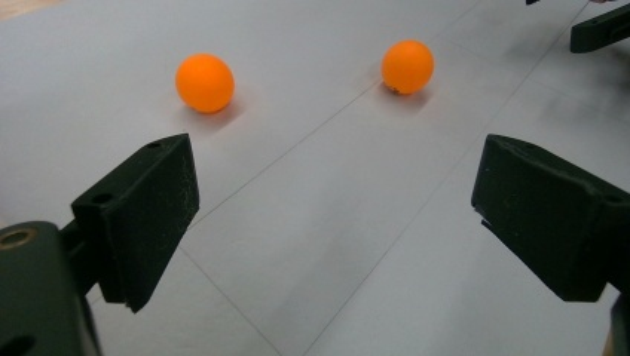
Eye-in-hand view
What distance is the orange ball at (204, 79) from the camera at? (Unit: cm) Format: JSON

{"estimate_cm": 21.6}

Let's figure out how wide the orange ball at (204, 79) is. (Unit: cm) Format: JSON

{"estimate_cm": 4.0}

